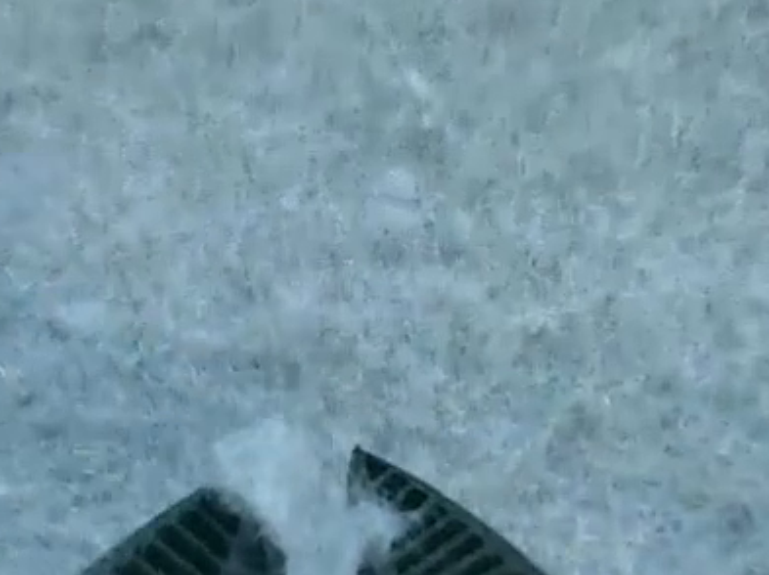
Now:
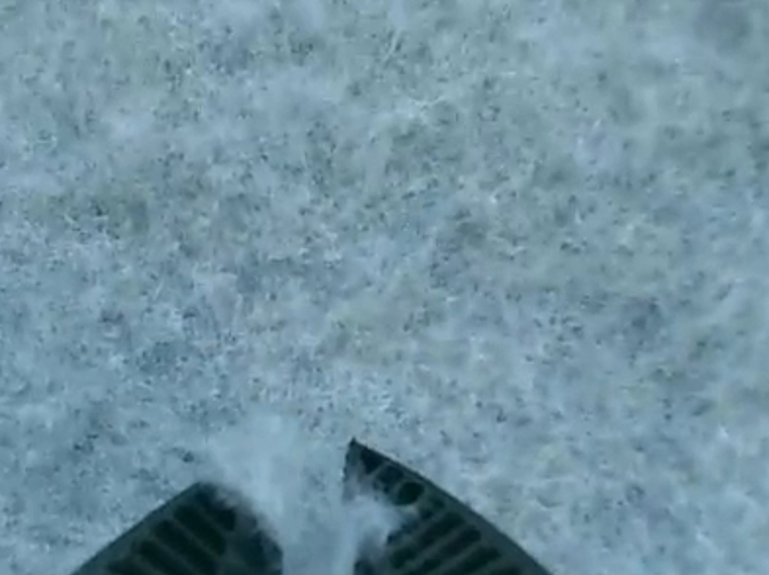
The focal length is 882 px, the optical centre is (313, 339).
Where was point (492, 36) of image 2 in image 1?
[610, 263]
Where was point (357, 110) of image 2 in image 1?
[488, 309]
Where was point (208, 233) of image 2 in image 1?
[347, 397]
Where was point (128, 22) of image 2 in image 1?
[300, 214]
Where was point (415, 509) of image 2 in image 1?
on the gripper
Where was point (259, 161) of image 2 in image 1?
[399, 341]
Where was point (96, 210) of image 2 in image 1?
[253, 365]
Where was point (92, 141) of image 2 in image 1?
[258, 307]
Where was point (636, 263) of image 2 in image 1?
[727, 473]
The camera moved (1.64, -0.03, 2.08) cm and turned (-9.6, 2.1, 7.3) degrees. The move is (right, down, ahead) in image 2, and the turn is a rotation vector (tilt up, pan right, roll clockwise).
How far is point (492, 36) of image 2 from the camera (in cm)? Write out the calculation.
Same point in image 1: (610, 263)
Lens distortion: small
Corrected for the turn = (610, 263) rotated by (9.6, -2.1, -7.3) degrees = (562, 76)
Disparity in x = 562 − 492 = 70 px
Pixels from centre = 562 − 313 = 249 px
Depth = (focal length × move right − pixels from centre × move ahead) / disparity = (882 × 1.64 − 249 × 2.08) / 70 = (1446.48 − 517.92) / 70 = 928.56 / 70 = 13.3 cm
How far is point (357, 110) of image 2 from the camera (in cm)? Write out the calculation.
Same point in image 1: (488, 309)
Lens distortion: small
Corrected for the turn = (488, 309) rotated by (9.6, -2.1, -7.3) degrees = (443, 139)
Disparity in x = 443 − 357 = 86 px
Pixels from centre = 443 − 313 = 130 px
Depth = (focal length × move right − pixels from centre × move ahead) / disparity = (882 × 1.64 − 130 × 2.08) / 86 = (1446.48 − 270.4) / 86 = 1176.08 / 86 = 13.7 cm
